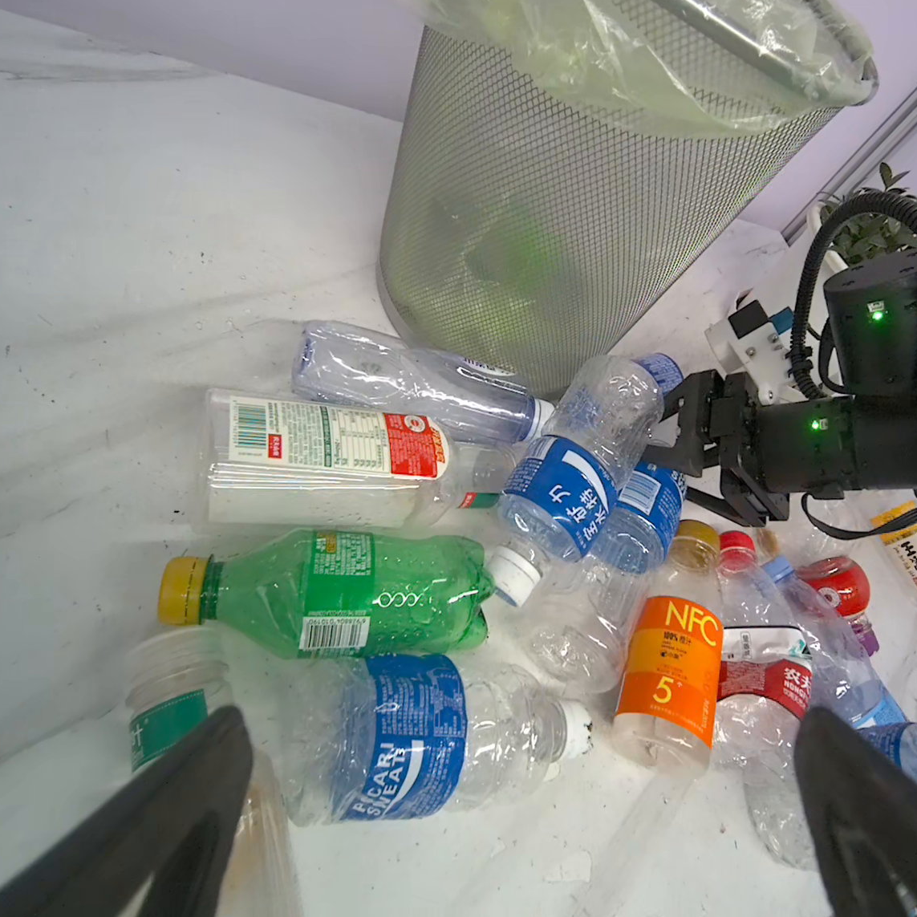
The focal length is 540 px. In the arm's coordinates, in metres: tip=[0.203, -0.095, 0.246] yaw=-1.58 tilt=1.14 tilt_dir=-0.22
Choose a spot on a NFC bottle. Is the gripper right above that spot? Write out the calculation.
NFC bottle: at (667, 674)
Where the gripper would land: (337, 810)
Error right in the picture ≈ 0.168 m
Error up in the picture ≈ 0.062 m
Picture right, in the arm's axes = (cos(yaw), sin(yaw)) = (cos(-1.58), sin(-1.58)) = (-0.009, -1.000)
Picture up, in the arm's axes = (-sin(yaw), cos(yaw)) = (1.000, -0.009)
Move = error right × picture right + error up × picture up = 0.168 × (-0.009, -1.000) + 0.062 × (1.000, -0.009) = (0.060, -0.169) m
New position = tip + move = (0.203, -0.095) + (0.060, -0.169) = (0.263, -0.264) m
Distance to move = √(0.060² + (-0.169)²) = 0.179 m
Lined up (within 0.02 m)? 0.179 ≥ 0.02, so no
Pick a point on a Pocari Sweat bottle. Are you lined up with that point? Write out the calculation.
Pocari Sweat bottle: at (406, 740)
Where the gripper would land: (337, 810)
Error right in the picture ≈ 0.022 m
Error up in the picture ≈ 0.024 m
Picture right, in the arm's axes = (cos(yaw), sin(yaw)) = (cos(-1.58), sin(-1.58)) = (-0.009, -1.000)
Picture up, in the arm's axes = (-sin(yaw), cos(yaw)) = (1.000, -0.009)
Move = error right × picture right + error up × picture up = 0.022 × (-0.009, -1.000) + 0.024 × (1.000, -0.009) = (0.024, -0.022) m
New position = tip + move = (0.203, -0.095) + (0.024, -0.022) = (0.227, -0.117) m
Distance to move = √(0.024² + (-0.022)²) = 0.033 m
Lined up (within 0.02 m)? 0.033 ≥ 0.02, so no
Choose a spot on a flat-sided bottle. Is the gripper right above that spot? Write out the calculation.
Flat-sided bottle: at (314, 457)
Where the gripper would land: (337, 810)
Error right in the picture ≈ -0.044 m
Error up in the picture ≈ 0.144 m
Picture right, in the arm's axes = (cos(yaw), sin(yaw)) = (cos(-1.58), sin(-1.58)) = (-0.009, -1.000)
Picture up, in the arm's axes = (-sin(yaw), cos(yaw)) = (1.000, -0.009)
Move = error right × picture right + error up × picture up = -0.044 × (-0.009, -1.000) + 0.144 × (1.000, -0.009) = (0.144, 0.043) m
New position = tip + move = (0.203, -0.095) + (0.144, 0.043) = (0.347, -0.052) m
Distance to move = √(0.144² + 0.043²) = 0.150 m
Lined up (within 0.02 m)? 0.150 ≥ 0.02, so no
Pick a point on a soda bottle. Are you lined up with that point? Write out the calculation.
Soda bottle: at (346, 596)
Where the gripper would land: (337, 810)
Error right in the picture ≈ -0.015 m
Error up in the picture ≈ 0.081 m
Picture right, in the arm's axes = (cos(yaw), sin(yaw)) = (cos(-1.58), sin(-1.58)) = (-0.009, -1.000)
Picture up, in the arm's axes = (-sin(yaw), cos(yaw)) = (1.000, -0.009)
Move = error right × picture right + error up × picture up = -0.015 × (-0.009, -1.000) + 0.081 × (1.000, -0.009) = (0.081, 0.014) m
New position = tip + move = (0.203, -0.095) + (0.081, 0.014) = (0.284, -0.081) m
Distance to move = √(0.081² + 0.014²) = 0.082 m
Lined up (within 0.02 m)? 0.082 ≥ 0.02, so no
